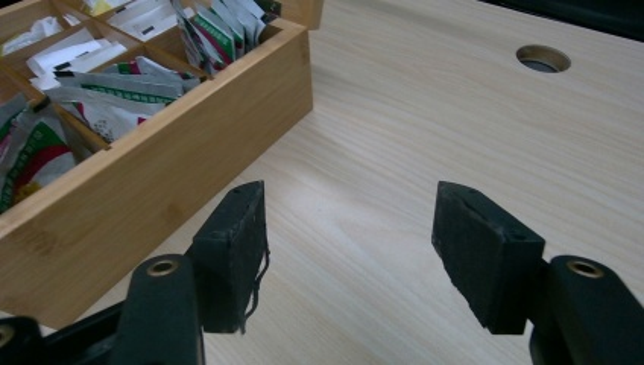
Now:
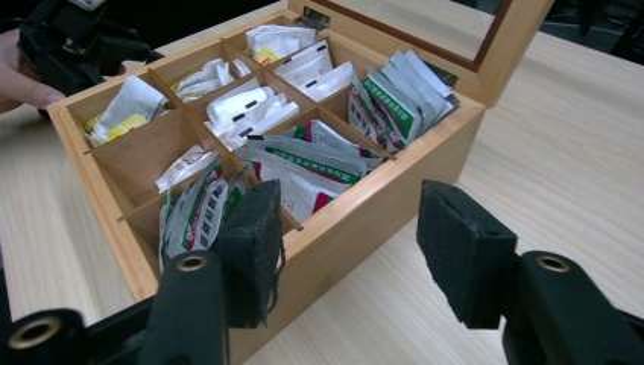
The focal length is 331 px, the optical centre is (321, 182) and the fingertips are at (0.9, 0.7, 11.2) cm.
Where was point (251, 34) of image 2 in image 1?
out of view
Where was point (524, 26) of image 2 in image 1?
out of view
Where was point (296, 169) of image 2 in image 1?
[115, 101]
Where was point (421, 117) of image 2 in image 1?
[235, 38]
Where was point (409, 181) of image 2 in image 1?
[236, 100]
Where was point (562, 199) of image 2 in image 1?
[403, 113]
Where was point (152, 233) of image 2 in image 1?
out of view
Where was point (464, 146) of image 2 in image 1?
[298, 70]
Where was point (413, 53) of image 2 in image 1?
out of view
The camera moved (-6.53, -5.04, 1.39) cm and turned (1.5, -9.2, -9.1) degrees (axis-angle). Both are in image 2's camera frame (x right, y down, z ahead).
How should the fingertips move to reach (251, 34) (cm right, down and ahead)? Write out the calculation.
Match in image 1: out of view, so can't triangulate
Depth by eye ≈ 30.1 cm
Right of the camera = (x - centre x) · depth / focal length = (251 - 321) · 30.1 / 331 = -6.4 cm
Down from the camera = (y - centre y) · depth / focal length = (34 - 182) · 30.1 / 331 = -13.5 cm
Offset = (right, down, depth) - fingertips = (-6.4, -13.5, 30.1) - (0.9, 0.7, 11.2) = (-7.3, -14.2, 18.9) cm
Would closing now pinch that exact spot? no
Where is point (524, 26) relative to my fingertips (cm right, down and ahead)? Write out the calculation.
Match in image 1: out of view, so can't triangulate
Depth by eye ≈ 19.2 cm
Right of the camera = (x - centre x) · depth / focal length = (524 - 321) · 19.2 / 331 = 11.8 cm
Down from the camera = (y - centre y) · depth / focal length = (26 - 182) · 19.2 / 331 = -9.0 cm
Offset = (right, down, depth) - fingertips = (11.8, -9.0, 19.2) - (0.9, 0.7, 11.2) = (10.9, -9.7, 8.0) cm
Would closing now pinch that exact spot? no
